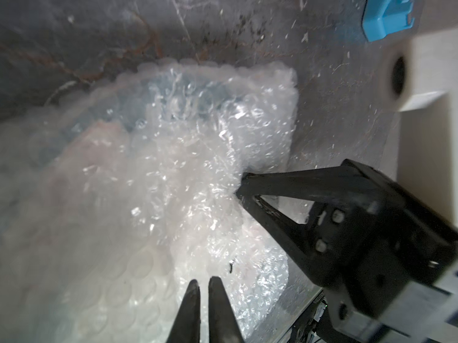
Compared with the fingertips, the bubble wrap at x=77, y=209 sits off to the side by 5.5 cm to the left.
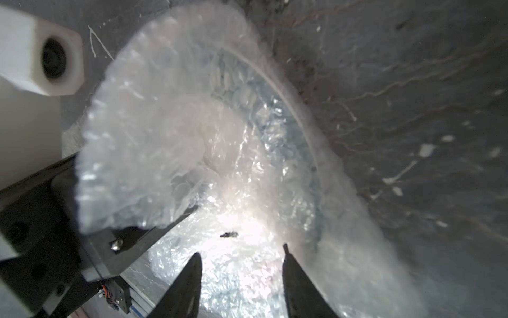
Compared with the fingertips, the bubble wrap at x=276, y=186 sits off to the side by 1.7 cm to the right.
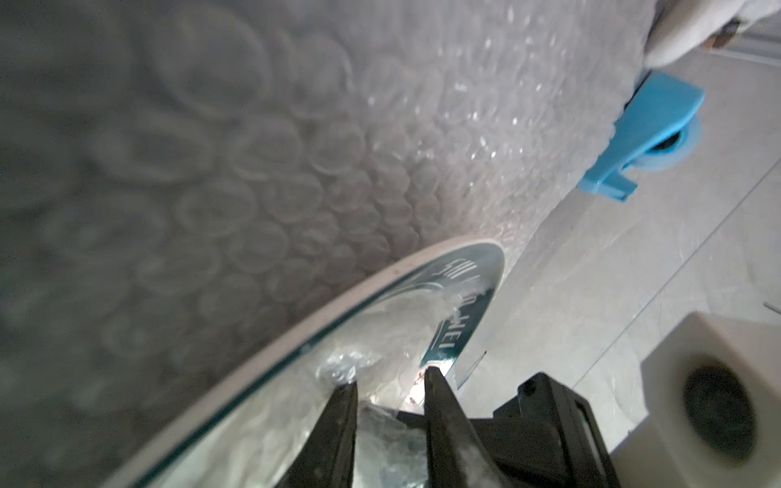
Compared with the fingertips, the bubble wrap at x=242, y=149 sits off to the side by 2.2 cm to the left.
